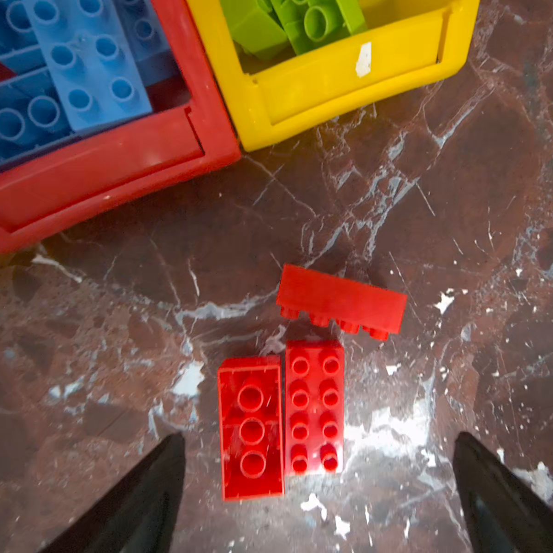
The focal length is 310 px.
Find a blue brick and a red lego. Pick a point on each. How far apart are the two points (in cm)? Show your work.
Blue brick: at (14, 120), depth: about 14.2 cm
Red lego: at (358, 304), depth: about 15.4 cm
Difference in the image plane: about 17.9 cm
Depth difference = 15.4 - 14.2 = 1.2 cm
Total distance = sqrt(difference in the image plane^2 + depth difference^2) = sqrt(17.9^2 + 1.2^2) = 17.9 cm
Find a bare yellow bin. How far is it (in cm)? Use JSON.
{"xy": [281, 95], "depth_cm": 13.6}
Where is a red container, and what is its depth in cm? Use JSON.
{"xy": [5, 210], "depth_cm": 12.8}
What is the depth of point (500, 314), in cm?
19.4
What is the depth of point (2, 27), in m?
0.14
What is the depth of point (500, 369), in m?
0.20
